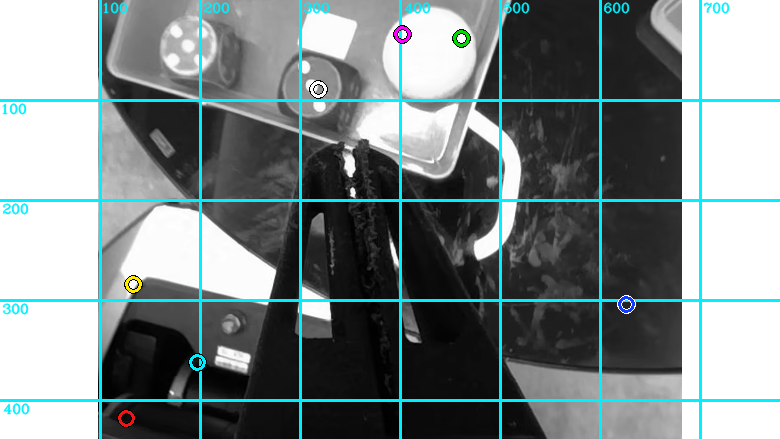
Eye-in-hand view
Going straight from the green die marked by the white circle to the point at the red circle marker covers 39.4 cm.
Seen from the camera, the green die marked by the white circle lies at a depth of 40.1 cm.
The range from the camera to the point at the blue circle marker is 44.8 cm.
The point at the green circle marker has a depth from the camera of 38.5 cm.
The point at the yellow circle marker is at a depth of 66.3 cm.
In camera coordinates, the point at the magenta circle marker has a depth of 38.8 cm.
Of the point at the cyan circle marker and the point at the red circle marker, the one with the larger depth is the point at the cyan circle marker.
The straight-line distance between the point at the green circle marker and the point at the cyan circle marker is 54.4 cm.
